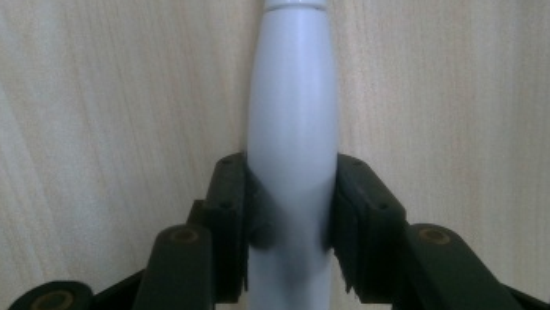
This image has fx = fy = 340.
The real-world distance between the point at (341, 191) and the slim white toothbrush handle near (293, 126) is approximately 0.021 m.
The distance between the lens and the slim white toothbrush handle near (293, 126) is 0.081 m.
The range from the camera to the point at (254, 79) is 0.097 m.
